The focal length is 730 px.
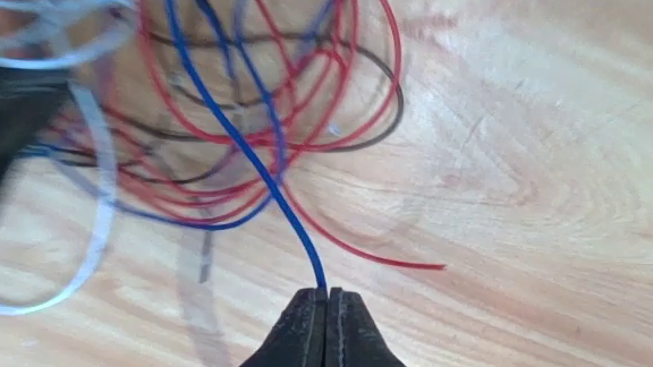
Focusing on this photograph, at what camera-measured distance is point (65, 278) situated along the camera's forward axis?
0.871 feet

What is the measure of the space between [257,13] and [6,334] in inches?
6.05

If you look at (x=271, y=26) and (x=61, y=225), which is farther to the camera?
(x=61, y=225)

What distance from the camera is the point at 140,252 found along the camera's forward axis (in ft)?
0.862

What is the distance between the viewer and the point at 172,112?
0.248 m

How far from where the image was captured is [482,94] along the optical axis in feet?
0.808

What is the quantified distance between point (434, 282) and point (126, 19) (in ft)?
0.459

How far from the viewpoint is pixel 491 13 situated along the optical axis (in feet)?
0.782

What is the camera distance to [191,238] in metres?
0.261

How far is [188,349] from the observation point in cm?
27.5

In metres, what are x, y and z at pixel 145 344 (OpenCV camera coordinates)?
(-0.069, 0.061, 0.274)

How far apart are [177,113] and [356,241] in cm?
7.7

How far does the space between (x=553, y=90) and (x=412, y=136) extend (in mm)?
49

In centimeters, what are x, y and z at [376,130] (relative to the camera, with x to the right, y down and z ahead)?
(1.7, -1.8, 25.0)

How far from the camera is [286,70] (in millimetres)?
244

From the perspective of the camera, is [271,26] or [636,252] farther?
[636,252]

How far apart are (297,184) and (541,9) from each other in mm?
99

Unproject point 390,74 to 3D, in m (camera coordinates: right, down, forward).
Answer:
(0.021, -0.036, 0.243)

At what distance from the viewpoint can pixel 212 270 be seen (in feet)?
0.869

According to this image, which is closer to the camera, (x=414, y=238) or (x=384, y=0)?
(x=384, y=0)

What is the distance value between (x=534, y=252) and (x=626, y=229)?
33 mm
